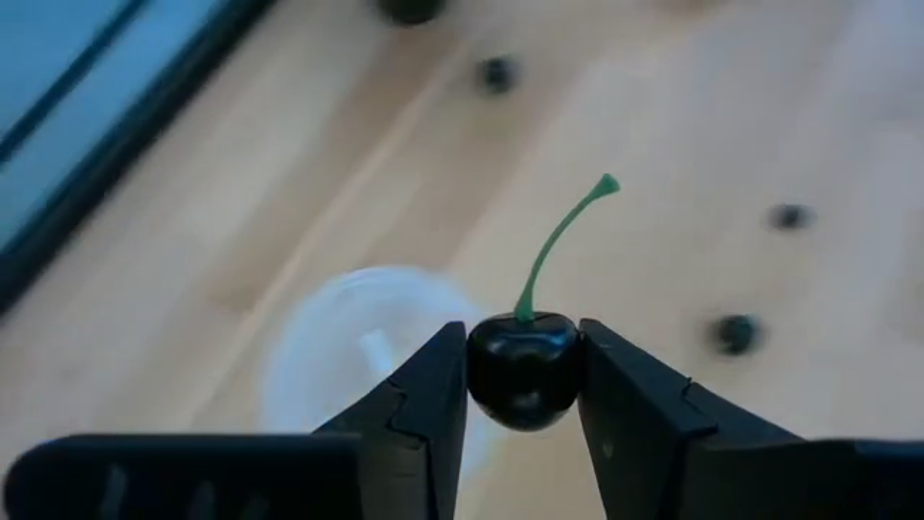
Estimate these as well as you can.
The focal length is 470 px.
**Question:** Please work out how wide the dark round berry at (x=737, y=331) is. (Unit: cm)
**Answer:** It measures about 2.5 cm.

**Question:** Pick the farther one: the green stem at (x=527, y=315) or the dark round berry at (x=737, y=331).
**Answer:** The dark round berry is more distant.

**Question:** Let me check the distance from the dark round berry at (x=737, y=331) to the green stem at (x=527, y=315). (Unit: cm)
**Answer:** Looks like 23.6 cm.

